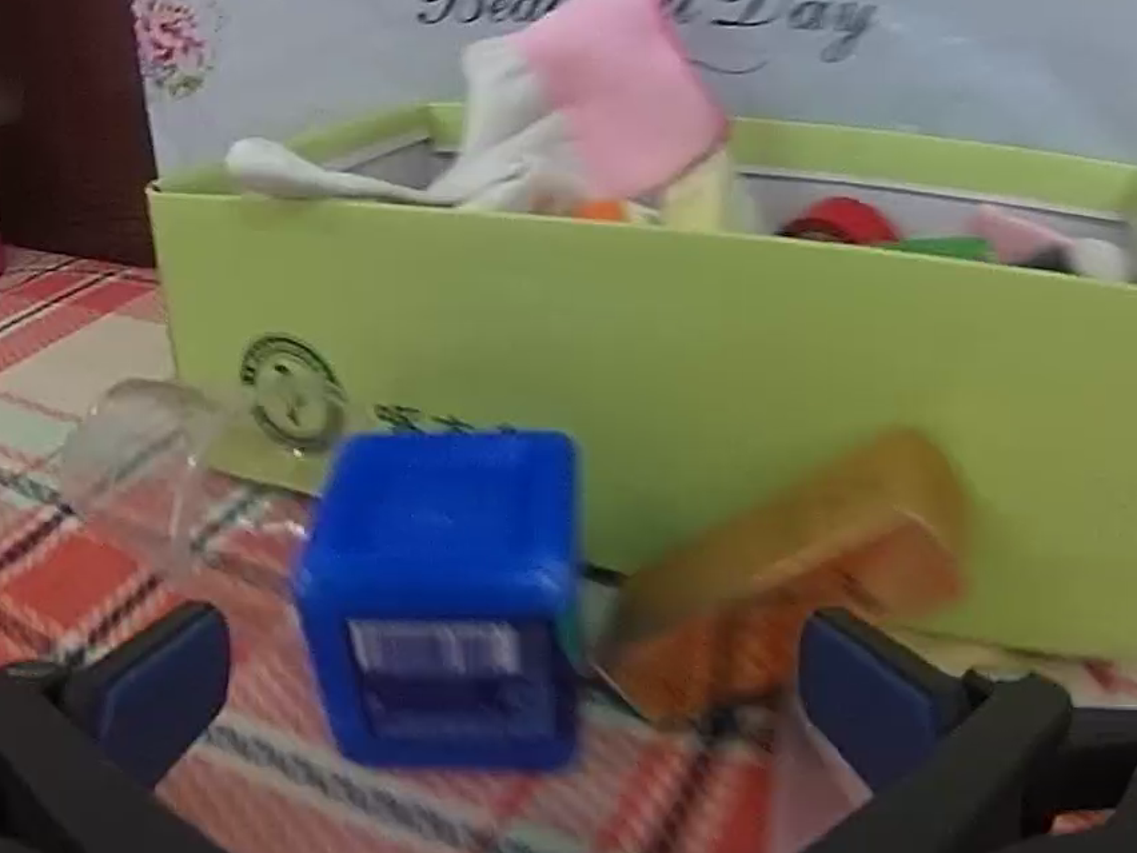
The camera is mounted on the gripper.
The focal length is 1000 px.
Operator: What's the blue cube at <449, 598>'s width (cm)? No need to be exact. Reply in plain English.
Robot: The width of the blue cube at <449, 598> is 5 cm.
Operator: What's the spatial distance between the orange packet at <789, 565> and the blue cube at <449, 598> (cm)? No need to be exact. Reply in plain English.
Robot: distance from the orange packet at <789, 565> to the blue cube at <449, 598> is roughly 7 cm
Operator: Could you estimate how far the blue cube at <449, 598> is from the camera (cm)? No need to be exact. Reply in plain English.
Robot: The depth of the blue cube at <449, 598> is 18 cm.
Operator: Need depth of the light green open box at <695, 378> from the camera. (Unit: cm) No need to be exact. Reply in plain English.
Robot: In camera coordinates, the light green open box at <695, 378> has a depth of 21 cm.
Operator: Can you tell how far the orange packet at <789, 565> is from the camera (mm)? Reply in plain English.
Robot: From the viewpoint of this photo, the orange packet at <789, 565> is 184 mm away.
